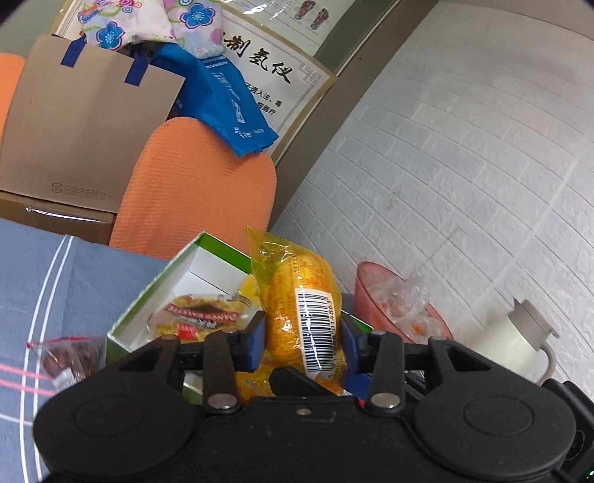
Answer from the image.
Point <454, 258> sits 570 mm from the camera.
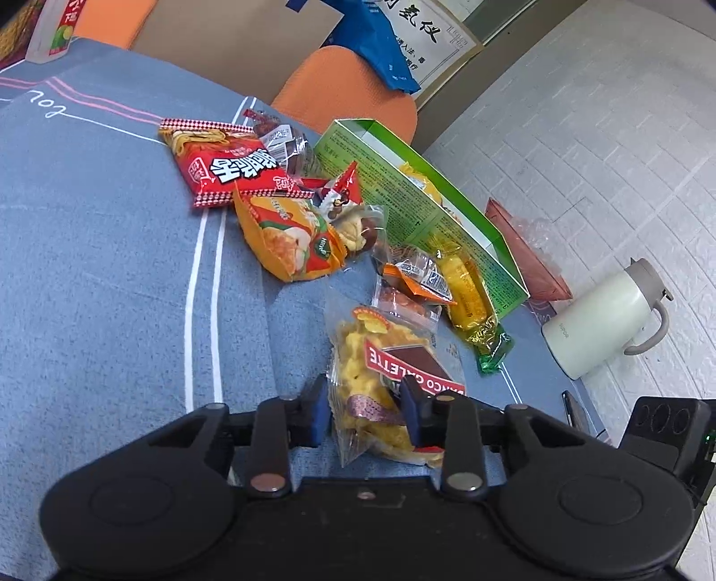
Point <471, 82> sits 925 mm from the camera.
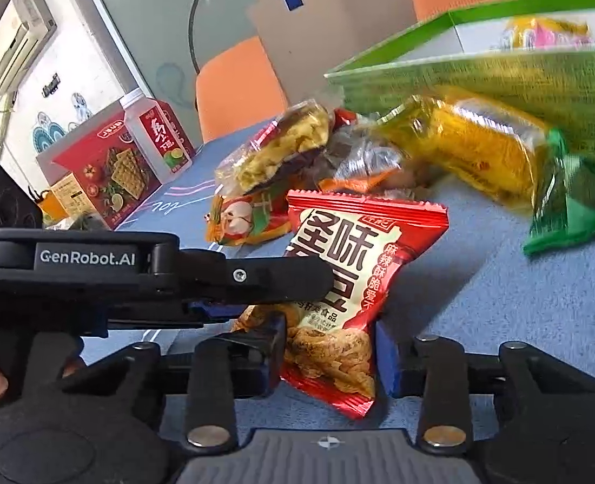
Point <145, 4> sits 1237 mm from the camera.
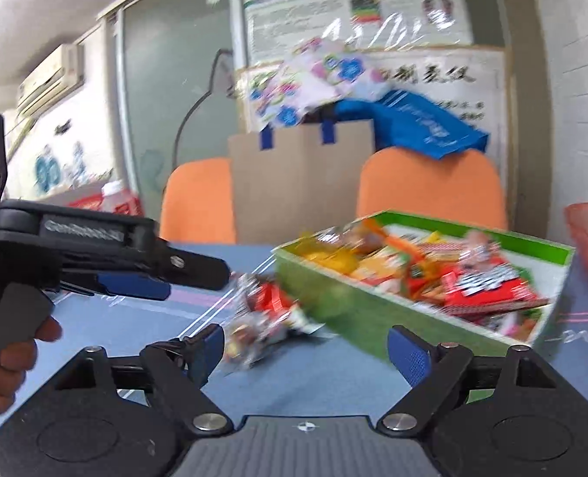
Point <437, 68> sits 829 mm from the camera.
